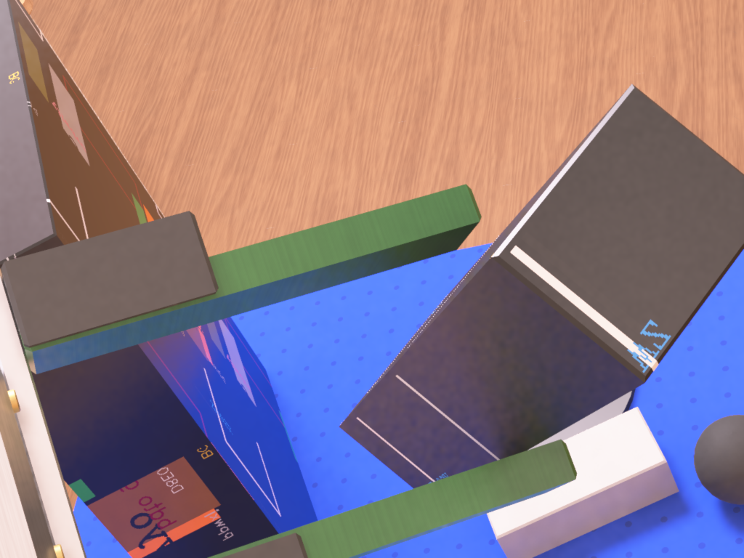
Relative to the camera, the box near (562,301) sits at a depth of 0.26 m.
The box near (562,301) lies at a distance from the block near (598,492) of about 0.43 m.
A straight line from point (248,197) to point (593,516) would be 1.74 m long.
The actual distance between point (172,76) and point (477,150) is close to 0.73 m.
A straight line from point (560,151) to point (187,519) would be 1.62 m long.
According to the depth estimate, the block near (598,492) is 0.68 m from the camera.
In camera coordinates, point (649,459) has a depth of 0.68 m.
